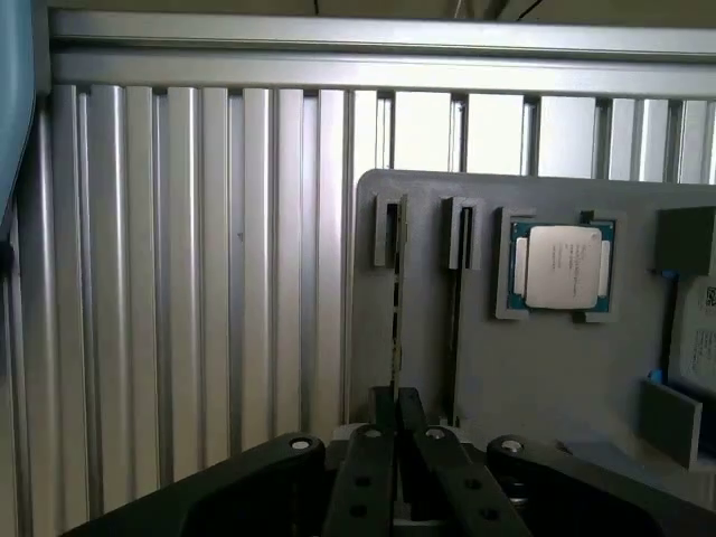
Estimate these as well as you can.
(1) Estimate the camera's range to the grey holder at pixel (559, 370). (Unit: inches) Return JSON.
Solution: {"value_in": 9}
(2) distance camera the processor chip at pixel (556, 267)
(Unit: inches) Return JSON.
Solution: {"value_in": 9}
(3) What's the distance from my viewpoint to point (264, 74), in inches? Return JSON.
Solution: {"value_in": 9}
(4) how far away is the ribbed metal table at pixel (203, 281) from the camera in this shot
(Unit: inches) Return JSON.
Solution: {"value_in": 9}
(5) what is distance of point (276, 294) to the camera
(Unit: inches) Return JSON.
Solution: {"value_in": 10}
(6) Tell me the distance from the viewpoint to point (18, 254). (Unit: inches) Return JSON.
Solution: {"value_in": 9}
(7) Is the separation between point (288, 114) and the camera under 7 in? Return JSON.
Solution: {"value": false}
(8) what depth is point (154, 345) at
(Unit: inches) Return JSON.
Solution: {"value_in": 10}
